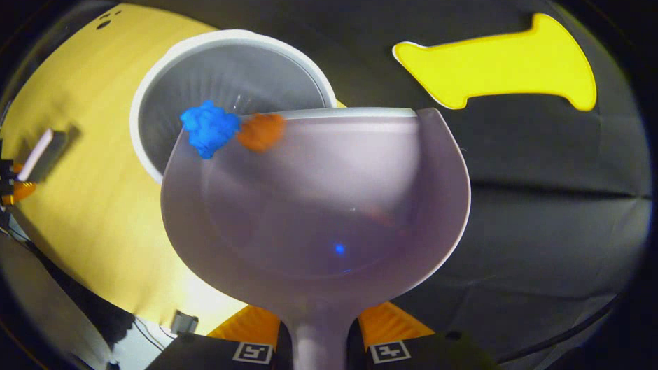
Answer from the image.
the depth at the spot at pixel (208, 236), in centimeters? ~15 centimeters
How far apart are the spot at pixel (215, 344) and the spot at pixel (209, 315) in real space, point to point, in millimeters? ~418 millimeters
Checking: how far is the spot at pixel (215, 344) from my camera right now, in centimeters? ~6 centimeters
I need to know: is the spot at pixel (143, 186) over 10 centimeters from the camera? Yes
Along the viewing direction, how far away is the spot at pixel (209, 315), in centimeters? ~34 centimeters
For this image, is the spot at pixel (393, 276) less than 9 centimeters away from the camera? No
